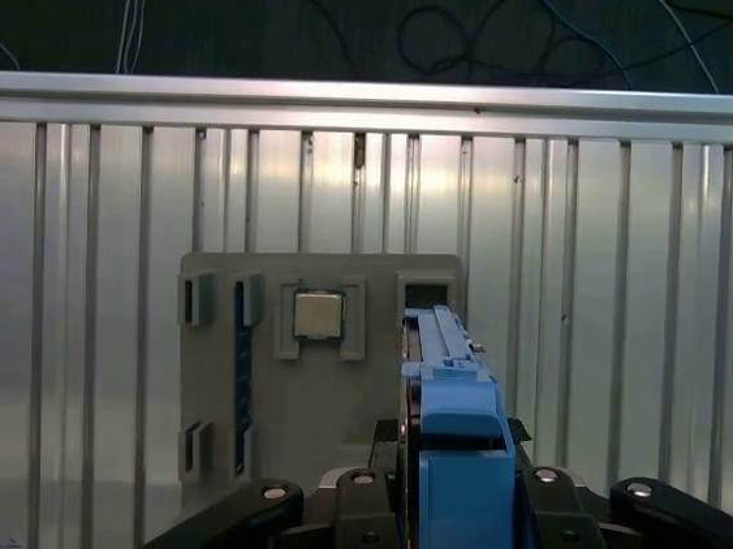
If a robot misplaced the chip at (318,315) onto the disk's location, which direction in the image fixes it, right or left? Left
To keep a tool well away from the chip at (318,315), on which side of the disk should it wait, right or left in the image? Right
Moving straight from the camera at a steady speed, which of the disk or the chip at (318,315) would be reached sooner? The disk
